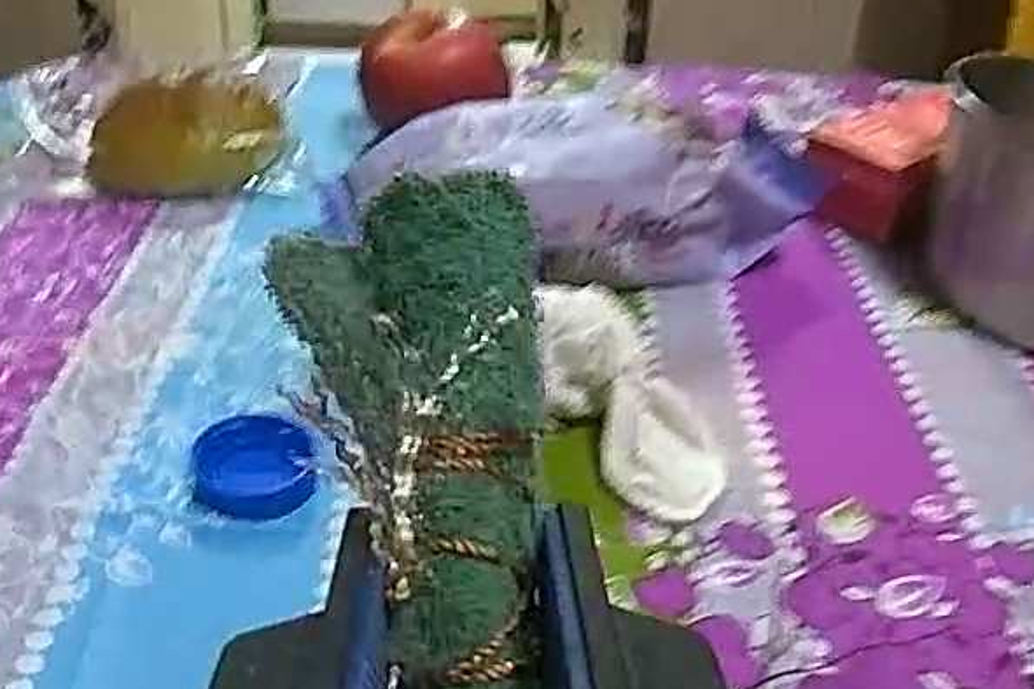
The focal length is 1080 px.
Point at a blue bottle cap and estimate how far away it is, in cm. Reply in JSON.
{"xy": [254, 467], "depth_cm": 33.3}
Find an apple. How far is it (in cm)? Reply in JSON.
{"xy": [433, 62], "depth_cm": 50.8}
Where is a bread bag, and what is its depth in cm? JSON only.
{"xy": [179, 132], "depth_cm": 49.3}
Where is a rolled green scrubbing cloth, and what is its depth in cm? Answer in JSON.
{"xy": [443, 392], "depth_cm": 12.0}
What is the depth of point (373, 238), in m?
0.13
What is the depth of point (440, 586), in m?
0.11
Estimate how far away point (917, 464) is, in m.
0.34
